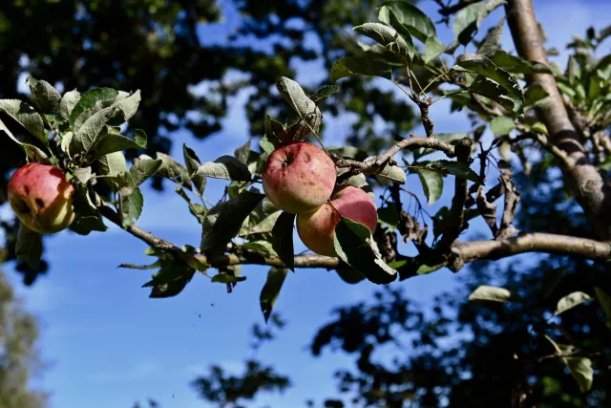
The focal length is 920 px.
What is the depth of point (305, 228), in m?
0.79
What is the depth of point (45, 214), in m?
0.85
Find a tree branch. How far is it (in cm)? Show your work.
Location: (218, 257)
Endpoints: (101, 213), (336, 267)
Apparent size = √((336 − 101)² + (267 − 213)²) = 241 px
Actual size ≈ 23.2 cm
Depth = focal length × actual size / apparent size = 920 × 23.2 / 241 = 88.6 cm
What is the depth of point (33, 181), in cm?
83.5
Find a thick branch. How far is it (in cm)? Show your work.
Location: (329, 264)
Endpoints: (100, 210), (608, 248)
Apparent size = √((608 − 100)² + (248 − 210)²) = 509 px
Actual size ≈ 54.2 cm
Depth = focal length × actual size / apparent size = 920 × 54.2 / 509 = 98.0 cm
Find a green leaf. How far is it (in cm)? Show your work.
Location: (101, 122)
Endpoints: (70, 148), (139, 92)
Apparent size = √((139 − 70)² + (148 − 92)²) = 89 px
Actual size ≈ 8.1 cm
Depth = focal length × actual size / apparent size = 920 × 8.1 / 89 = 83.7 cm
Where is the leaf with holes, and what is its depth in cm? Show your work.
Location: (361, 251)
Endpoints: (337, 224), (389, 283)
Apparent size = √((389 − 337)² + (283 − 224)²) = 79 px
Actual size ≈ 6.4 cm
Depth = focal length × actual size / apparent size = 920 × 6.4 / 79 = 74.5 cm
